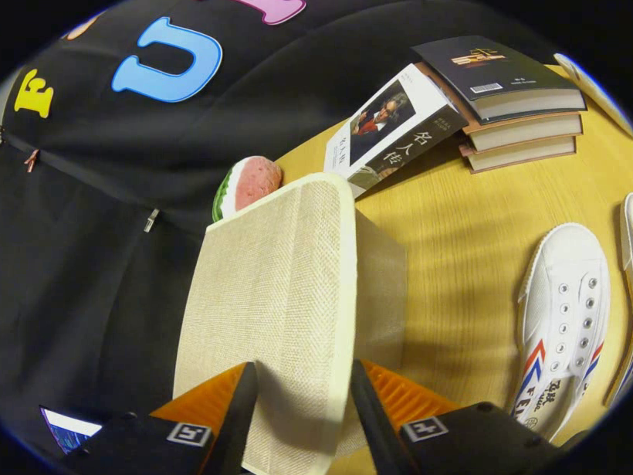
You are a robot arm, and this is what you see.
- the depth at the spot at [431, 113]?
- About 22.3 cm.
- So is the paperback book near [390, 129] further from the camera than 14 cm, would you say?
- Yes
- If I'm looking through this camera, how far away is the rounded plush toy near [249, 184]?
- 52.9 cm or so.
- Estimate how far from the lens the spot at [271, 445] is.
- It's roughly 10.6 cm from the lens.
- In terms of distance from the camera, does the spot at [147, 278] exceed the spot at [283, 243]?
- Yes
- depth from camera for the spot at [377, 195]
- Estimated at 39.3 cm.
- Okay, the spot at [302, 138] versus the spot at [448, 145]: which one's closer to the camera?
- Going with the spot at [448, 145].
